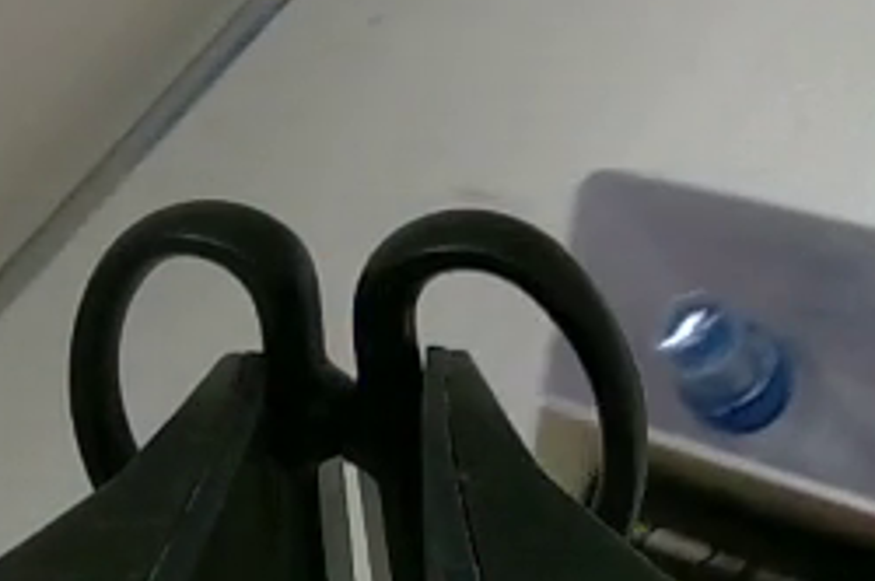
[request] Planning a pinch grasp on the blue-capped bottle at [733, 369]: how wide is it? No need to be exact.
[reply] 21 millimetres.
